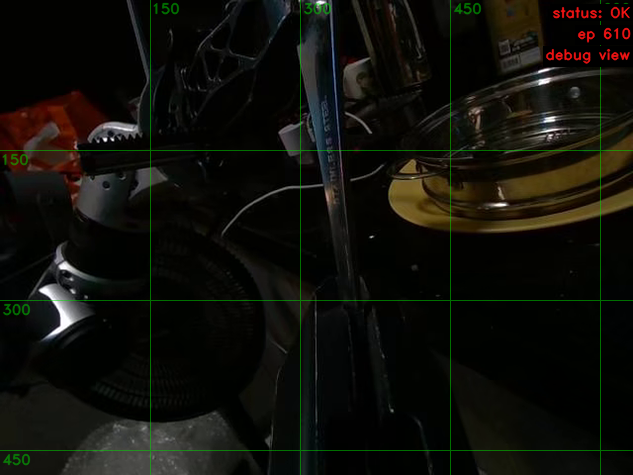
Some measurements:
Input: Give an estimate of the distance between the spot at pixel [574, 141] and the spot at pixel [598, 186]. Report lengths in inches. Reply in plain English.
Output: About 1.3 inches, straight-line.
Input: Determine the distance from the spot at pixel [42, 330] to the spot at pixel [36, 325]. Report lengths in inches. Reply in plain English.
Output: That's roughly 0.2 inches.
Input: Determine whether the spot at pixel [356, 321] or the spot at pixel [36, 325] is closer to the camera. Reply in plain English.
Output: The spot at pixel [356, 321], it seems.
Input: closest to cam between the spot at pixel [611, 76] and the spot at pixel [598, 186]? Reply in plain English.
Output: The spot at pixel [598, 186] is closest.
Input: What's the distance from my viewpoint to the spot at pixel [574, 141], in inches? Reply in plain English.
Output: The depth is 8.4 inches.
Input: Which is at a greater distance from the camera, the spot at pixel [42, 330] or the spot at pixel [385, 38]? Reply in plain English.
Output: The spot at pixel [385, 38], it's more distant.
